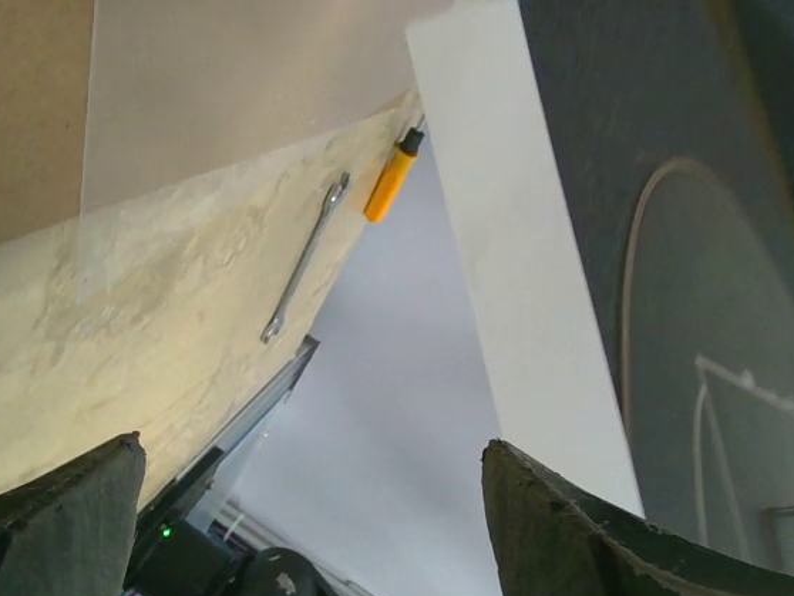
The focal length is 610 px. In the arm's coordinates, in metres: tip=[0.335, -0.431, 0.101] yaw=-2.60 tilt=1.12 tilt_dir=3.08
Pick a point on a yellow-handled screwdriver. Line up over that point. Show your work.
Yellow-handled screwdriver: at (393, 177)
Spot straight below the gripper: (39, 278)
Offset right in the picture ≈ 0.206 m
Offset up in the picture ≈ -0.280 m, ignoring height (the point only appears above the landing spot because of the viewpoint)
Picture right, in the arm's axes = (cos(yaw), sin(yaw)) = (cos(-2.60), sin(-2.60)) = (-0.857, -0.516)
Picture up, in the arm's axes = (-sin(yaw), cos(yaw)) = (0.516, -0.857)
Move = offset right · picture right + offset up · picture up = 0.206 · (-0.857, -0.516) + (-0.280) · (0.516, -0.857) = (-0.321, 0.134) m
Goal = tip + move = (0.335, -0.431) + (-0.321, 0.134) = (0.014, -0.297) m
Length of the move = √((-0.321)² + 0.134²) = 0.348 m
Lined up to begin with (within 0.02 m)? 0.348 ≥ 0.02, so no
